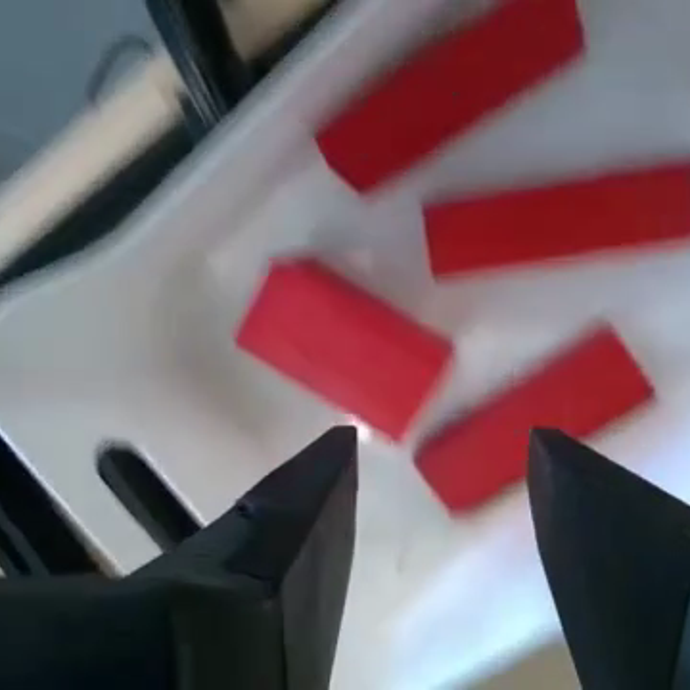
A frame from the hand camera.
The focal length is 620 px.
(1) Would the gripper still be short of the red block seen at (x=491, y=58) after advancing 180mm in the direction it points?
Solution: No.
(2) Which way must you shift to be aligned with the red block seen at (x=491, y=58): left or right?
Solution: Right.
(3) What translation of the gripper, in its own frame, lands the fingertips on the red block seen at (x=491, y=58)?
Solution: Right by 17mm, up by 74mm, forward by 100mm.
